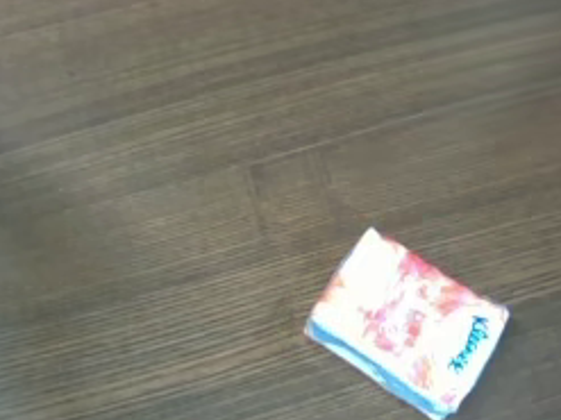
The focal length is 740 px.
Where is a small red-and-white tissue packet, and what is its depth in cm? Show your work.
Position in the image: (400, 318)
Endpoints: (332, 278), (480, 371)
Size in the image = √((480 − 332)² + (371 − 278)²) = 175 px
Actual size ≈ 7.4 cm
Depth = focal length × actual size / size in the image = 740 × 7.4 / 175 = 31.3 cm
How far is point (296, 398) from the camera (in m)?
0.33
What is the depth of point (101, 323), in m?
0.33
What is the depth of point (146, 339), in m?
0.33
